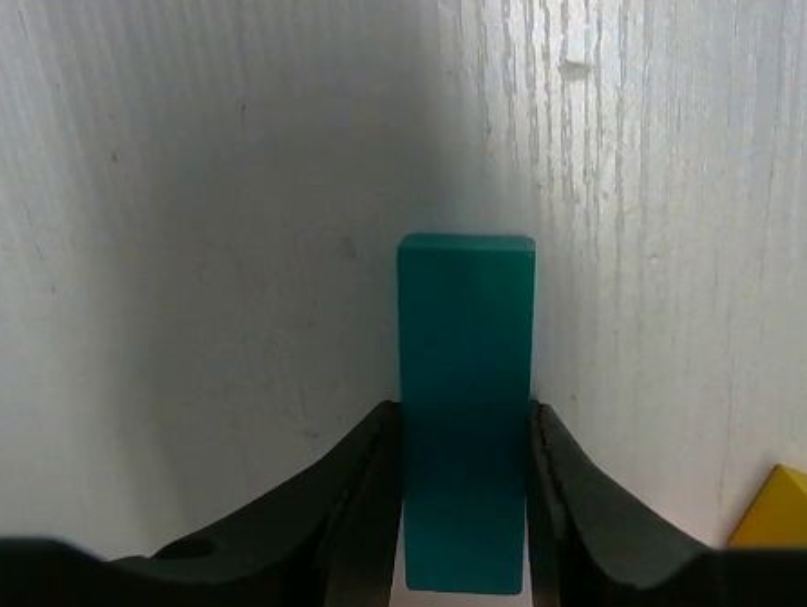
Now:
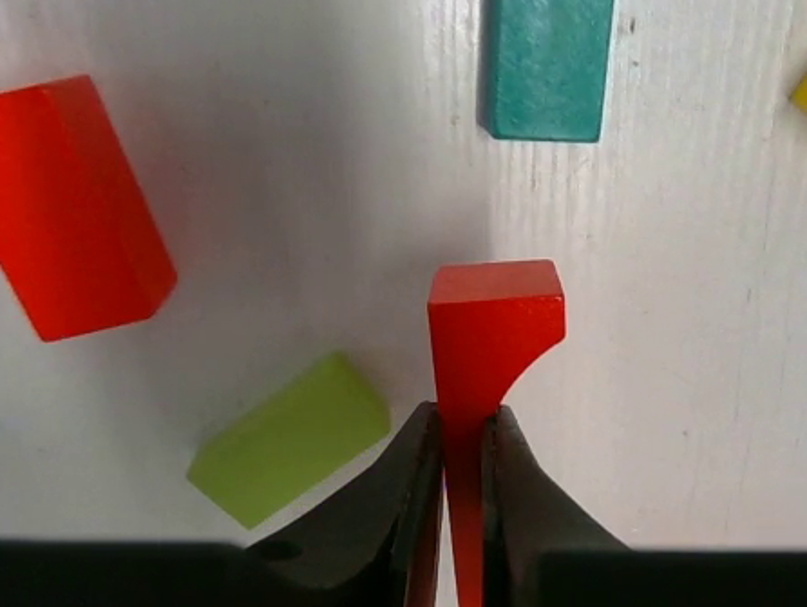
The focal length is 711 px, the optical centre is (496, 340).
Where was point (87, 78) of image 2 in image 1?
hidden
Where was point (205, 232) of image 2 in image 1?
out of view
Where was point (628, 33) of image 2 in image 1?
hidden
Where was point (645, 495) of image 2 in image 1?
out of view
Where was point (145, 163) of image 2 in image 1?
out of view
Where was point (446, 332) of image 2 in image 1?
moved
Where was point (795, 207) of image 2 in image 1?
out of view
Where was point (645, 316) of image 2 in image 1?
out of view
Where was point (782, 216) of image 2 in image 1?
out of view
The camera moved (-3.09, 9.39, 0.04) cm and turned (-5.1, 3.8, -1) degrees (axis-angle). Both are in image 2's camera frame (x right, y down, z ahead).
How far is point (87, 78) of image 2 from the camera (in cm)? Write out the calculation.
Match in image 1: hidden, so can't triangulate
Estimated depth ≈ 15.1 cm
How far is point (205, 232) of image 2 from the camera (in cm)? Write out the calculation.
Match in image 1: out of view, so can't triangulate
Estimated depth ≈ 17.1 cm
